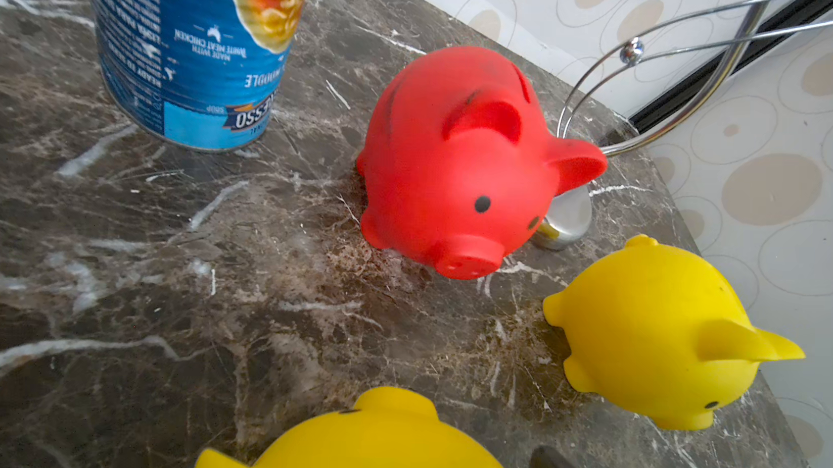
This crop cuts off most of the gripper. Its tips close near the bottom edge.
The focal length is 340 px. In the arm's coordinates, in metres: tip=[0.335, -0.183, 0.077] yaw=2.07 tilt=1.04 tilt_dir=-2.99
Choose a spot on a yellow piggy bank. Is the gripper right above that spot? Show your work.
Yellow piggy bank: pixel (669, 347)
Going straight down, the gripper lands at: (293, 464)
Error right in the image ≈ 0.201 m
Error up in the image ≈ 0.057 m
Image right, in the arm's axes = (cos(yaw), sin(yaw)) = (cos(2.07), sin(2.07)) = (-0.479, 0.878)
Image up, in the arm's axes = (-sin(yaw), cos(yaw)) = (-0.878, -0.479)
Move = error right × image right + error up × image up = 0.201 × (-0.479, 0.878) + 0.057 × (-0.878, -0.479) = (-0.146, 0.149) m
Goal = tip + move = (0.335, -0.183) + (-0.146, 0.149) = (0.189, -0.034) m
Length of the move = √((-0.146)² + 0.149²) = 0.209 m
Lined up (within 0.02 m)? 0.209 ≥ 0.02, so no
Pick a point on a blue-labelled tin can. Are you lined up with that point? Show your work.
Blue-labelled tin can: pixel (194, 32)
Going straight down, the gripper lands at: (293, 464)
Error right in the image ≈ -0.074 m
Error up in the image ≈ 0.138 m
Image right, in the arm's axes = (cos(yaw), sin(yaw)) = (cos(2.07), sin(2.07)) = (-0.479, 0.878)
Image up, in the arm's axes = (-sin(yaw), cos(yaw)) = (-0.878, -0.479)
Move = error right × image right + error up × image up = -0.074 × (-0.479, 0.878) + 0.138 × (-0.878, -0.479) = (-0.086, -0.131) m
Goal = tip + move = (0.335, -0.183) + (-0.086, -0.131) = (0.249, -0.314) m
Length of the move = √((-0.086)² + (-0.131)²) = 0.157 m
Lined up (within 0.02 m)? 0.157 ≥ 0.02, so no
